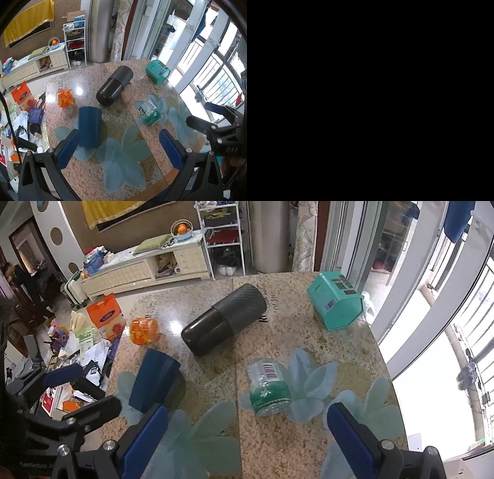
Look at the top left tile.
Prompt: Is the large black cylinder seen at 115,89's width under 160 mm?
(A) Yes
(B) No
Response: (A) Yes

Prompt: which is deeper the teal box seen at 157,73 or the green-labelled plastic bottle seen at 149,113
(A) the teal box
(B) the green-labelled plastic bottle
Response: (A) the teal box

